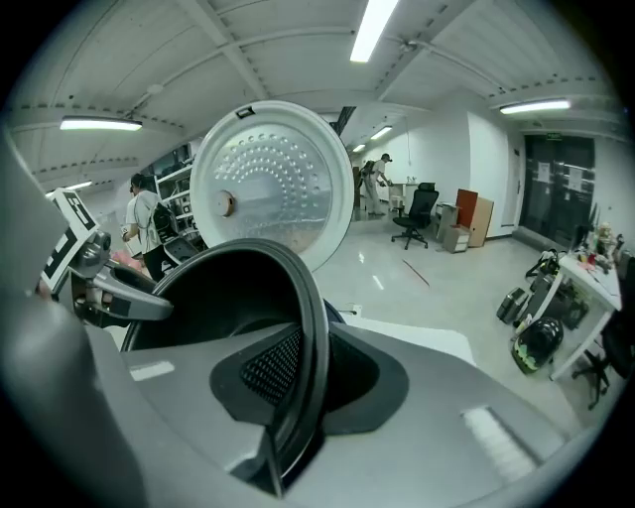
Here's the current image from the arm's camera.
**What's the depth to the surface at x=393, y=175?**
3.75 metres

**Camera-to-surface at x=429, y=147 range?**
2.32 metres

**Range to the surface at x=351, y=237?**
2.90 metres

**Determine whether the surface at x=309, y=128 is positioned at a distance of less than 0.3 metres from the camera. True or false?**
true

**Quick one: depth of the surface at x=345, y=265?**
2.06 metres

**How much distance separates the camera from the surface at x=344, y=250?**
2.44 metres

**Tell me the distance between the camera and the surface at x=399, y=185.**
3.31 metres

